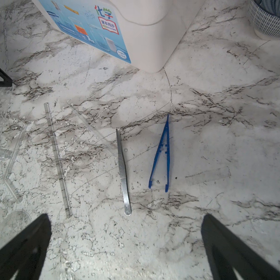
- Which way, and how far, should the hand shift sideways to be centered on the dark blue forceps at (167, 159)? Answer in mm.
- Right 62 mm
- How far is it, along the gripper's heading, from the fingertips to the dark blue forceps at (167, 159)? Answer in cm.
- Roughly 12.5 cm
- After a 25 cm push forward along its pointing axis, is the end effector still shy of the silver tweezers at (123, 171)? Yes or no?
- No
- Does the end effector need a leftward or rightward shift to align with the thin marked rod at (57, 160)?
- Left
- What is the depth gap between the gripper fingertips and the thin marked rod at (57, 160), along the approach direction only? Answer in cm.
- Roughly 15.9 cm
